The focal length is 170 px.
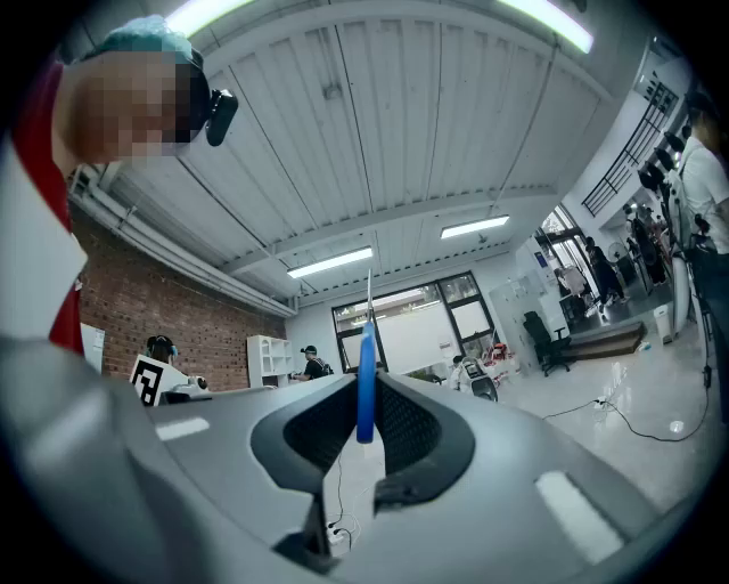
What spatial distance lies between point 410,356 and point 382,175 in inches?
125.89

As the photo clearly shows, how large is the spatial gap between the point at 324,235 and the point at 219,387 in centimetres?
236.1

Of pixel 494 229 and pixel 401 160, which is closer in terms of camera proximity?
pixel 401 160

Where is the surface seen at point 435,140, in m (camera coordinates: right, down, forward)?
(0.648, -1.389, 1.264)

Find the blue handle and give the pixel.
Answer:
(365, 382)

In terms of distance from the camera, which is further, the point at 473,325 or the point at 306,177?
the point at 473,325

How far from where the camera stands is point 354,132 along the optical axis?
112.2 cm

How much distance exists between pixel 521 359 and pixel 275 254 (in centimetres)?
431.9

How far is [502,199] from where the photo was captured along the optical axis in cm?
186.3

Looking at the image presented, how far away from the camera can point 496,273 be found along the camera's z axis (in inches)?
134.02

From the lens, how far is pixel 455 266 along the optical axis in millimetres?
3673

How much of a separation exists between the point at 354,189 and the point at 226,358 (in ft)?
8.932

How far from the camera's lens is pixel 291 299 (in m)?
3.695

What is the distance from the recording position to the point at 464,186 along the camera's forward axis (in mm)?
1831

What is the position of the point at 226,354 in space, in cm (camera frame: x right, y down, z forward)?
(-196.2, 92.6, 189.7)

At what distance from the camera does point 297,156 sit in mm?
1194

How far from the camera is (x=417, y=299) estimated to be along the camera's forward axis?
3745 millimetres

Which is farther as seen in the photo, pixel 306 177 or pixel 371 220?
pixel 371 220
